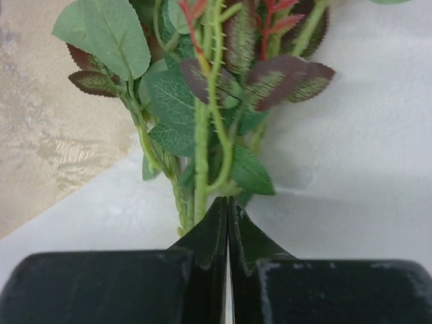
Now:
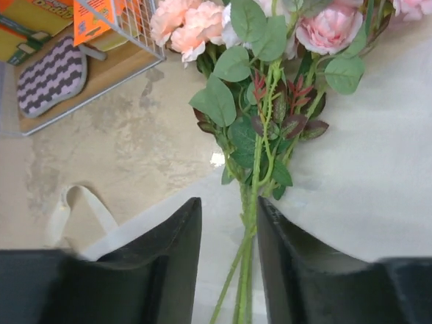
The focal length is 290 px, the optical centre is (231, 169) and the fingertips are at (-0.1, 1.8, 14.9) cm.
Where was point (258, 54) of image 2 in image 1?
out of view
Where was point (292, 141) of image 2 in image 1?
[268, 112]
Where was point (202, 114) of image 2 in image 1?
[86, 55]
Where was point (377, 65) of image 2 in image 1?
out of view
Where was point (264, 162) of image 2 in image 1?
[215, 147]
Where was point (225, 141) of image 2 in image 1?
[135, 108]
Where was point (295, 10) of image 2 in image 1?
out of view
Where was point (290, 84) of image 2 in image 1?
out of view
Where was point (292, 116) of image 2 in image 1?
[269, 60]
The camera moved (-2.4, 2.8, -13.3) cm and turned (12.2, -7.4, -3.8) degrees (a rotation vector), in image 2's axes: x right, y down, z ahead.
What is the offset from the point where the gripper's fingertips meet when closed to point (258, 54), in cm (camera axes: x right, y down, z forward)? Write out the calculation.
In image 1: out of view, so can't triangulate
Estimated depth ≈ 22.9 cm
Right of the camera = (x - centre x) · depth / focal length = (258 - 231) · 22.9 / 290 = 2.1 cm
Down from the camera = (y - centre y) · depth / focal length = (54 - 169) · 22.9 / 290 = -9.1 cm
Offset = (right, down, depth) - fingertips = (2.1, -9.1, 22.9) - (-0.1, 1.8, 14.9) = (2.2, -10.9, 8.0) cm
Between the fingers? no
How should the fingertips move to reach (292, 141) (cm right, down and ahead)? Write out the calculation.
In image 1: (268, 112)
Lens distortion: small
With the camera's turn undone = (268, 112) rotated by (-12.2, 7.4, 3.8) degrees = (308, 178)
Disparity in y = 178 - 141 = 37 px
Pixels from centre = 178 - 169 = 9 px
Depth = (focal length · move down - pixels from centre · move ahead) / disparity = (290 · 2.8 - 9 · (-13.3)) / 37 = (812 - (-119.7)) / 37 = 931.7 / 37 = 25.2 cm
Right of the camera = (x - centre x) · depth / focal length = (292 - 231) · 25.2 / 290 = 5.3 cm
Down from the camera = (y - centre y) · depth / focal length = (141 - 169) · 25.2 / 290 = -2.4 cm
Offset = (right, down, depth) - fingertips = (5.3, -2.4, 25.2) - (-0.1, 1.8, 14.9) = (5.4, -4.2, 10.3) cm
Between the fingers? no
